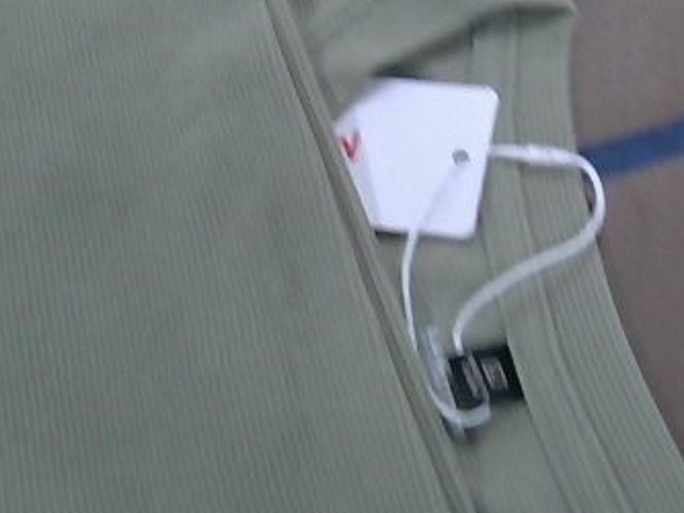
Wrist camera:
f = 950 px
(1) Give an estimate of the distance between point (x=411, y=134) and point (x=290, y=273). (in mm) Just the number.
Solution: 46
(2) For this image, determine the depth of point (x=352, y=475). (in mm) Just the number.
Solution: 216
(3) How far from point (x=101, y=335) is point (x=266, y=130)? (in mm) Just the number.
Solution: 65
(4) What's the range from the camera to point (x=101, y=335)? (in mm) Just the number.
Solution: 237
(5) Point (x=282, y=17) is further than point (x=485, y=292) by how much? (in mm) Just the number.
Solution: 34
(6) what depth is point (x=411, y=134) at
(in mm) Just the number.
Solution: 235
